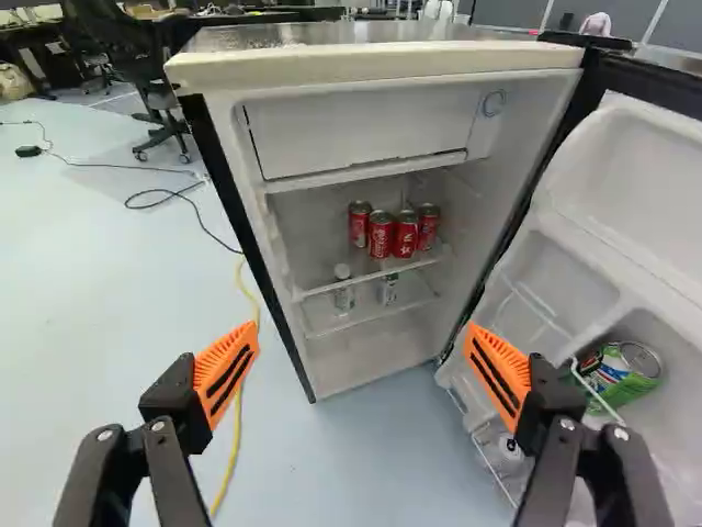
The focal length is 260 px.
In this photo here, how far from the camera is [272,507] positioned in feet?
1.949

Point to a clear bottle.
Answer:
(346, 291)

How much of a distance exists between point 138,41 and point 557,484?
7.028ft

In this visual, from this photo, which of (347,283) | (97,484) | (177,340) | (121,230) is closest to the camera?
(97,484)

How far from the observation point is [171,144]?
6.785ft

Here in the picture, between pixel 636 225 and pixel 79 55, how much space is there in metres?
5.264

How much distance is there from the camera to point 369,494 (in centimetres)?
61.5

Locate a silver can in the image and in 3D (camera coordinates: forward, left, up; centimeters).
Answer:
(388,290), at (69.6, -7.3, -4.2)

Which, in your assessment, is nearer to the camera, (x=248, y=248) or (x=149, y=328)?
(x=248, y=248)

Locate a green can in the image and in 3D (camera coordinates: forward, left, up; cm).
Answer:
(625, 368), at (30.5, -31.5, -11.2)

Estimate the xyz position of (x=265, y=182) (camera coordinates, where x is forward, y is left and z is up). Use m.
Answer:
(0.377, 0.138, 0.132)

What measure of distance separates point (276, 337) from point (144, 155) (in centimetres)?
193.0

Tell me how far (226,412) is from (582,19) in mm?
3804

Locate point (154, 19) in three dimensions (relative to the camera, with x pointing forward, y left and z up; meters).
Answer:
(1.224, 1.018, 1.255)

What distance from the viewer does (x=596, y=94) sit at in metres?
0.298

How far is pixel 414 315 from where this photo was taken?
0.918 meters

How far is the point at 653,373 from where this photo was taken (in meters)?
0.296

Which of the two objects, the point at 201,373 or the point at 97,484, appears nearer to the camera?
the point at 97,484

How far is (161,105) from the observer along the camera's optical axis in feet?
5.629

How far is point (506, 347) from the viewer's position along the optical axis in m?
0.150
